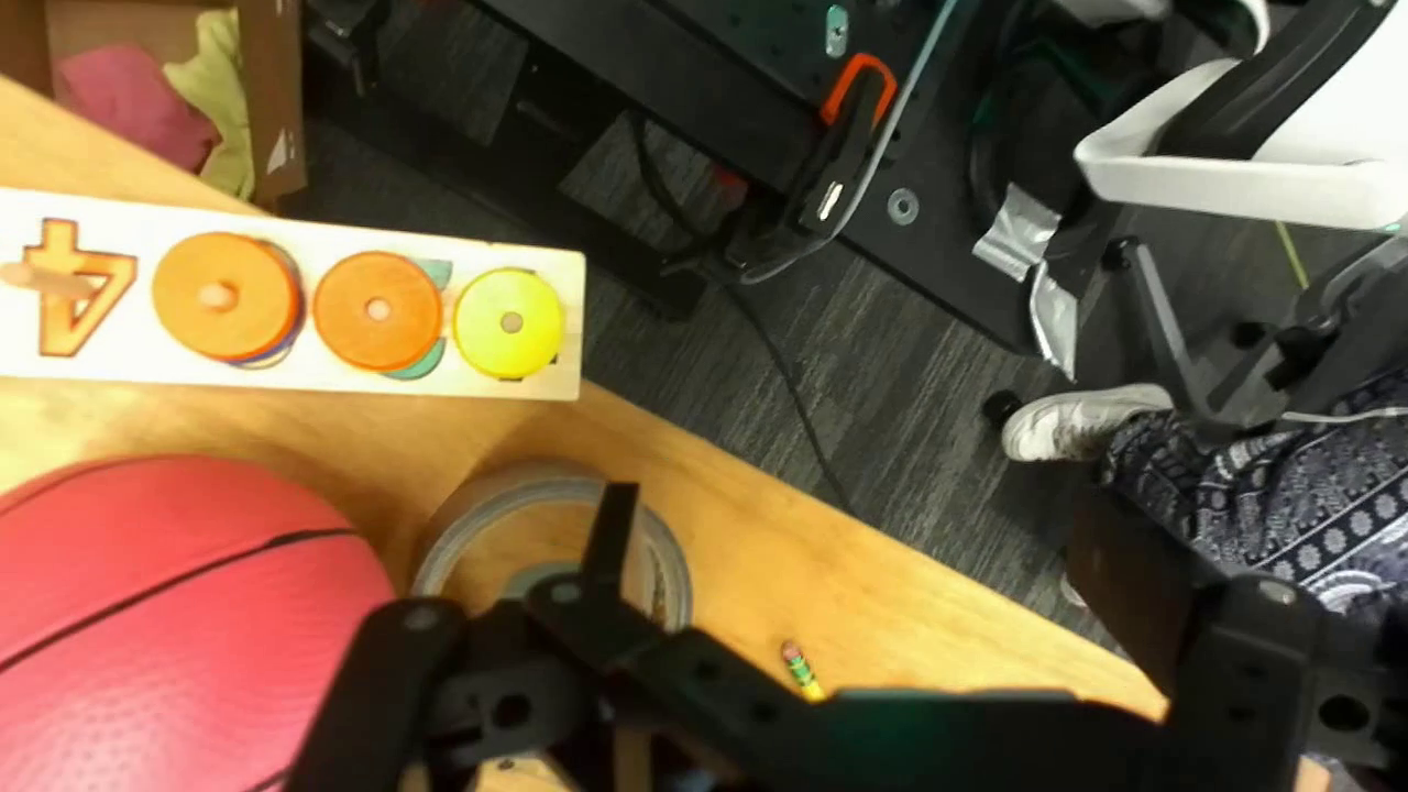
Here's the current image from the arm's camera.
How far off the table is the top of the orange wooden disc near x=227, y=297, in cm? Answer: 4.1
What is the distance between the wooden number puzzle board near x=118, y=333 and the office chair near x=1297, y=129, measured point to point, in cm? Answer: 43.4
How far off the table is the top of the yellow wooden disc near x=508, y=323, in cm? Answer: 2.2
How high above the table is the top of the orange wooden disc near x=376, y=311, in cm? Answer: 3.3
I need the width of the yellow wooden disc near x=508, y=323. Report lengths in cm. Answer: 3.6
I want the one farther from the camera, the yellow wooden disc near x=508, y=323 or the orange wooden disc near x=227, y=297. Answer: yellow wooden disc
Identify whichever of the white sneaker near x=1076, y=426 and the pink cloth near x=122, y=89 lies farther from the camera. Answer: white sneaker
